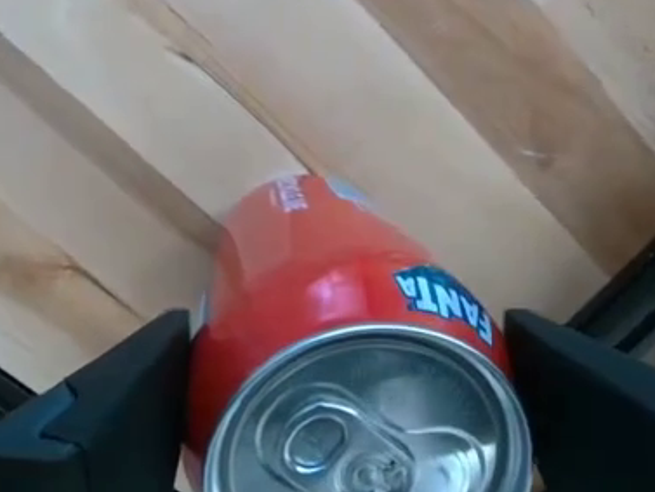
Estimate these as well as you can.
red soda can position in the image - column 350, row 381
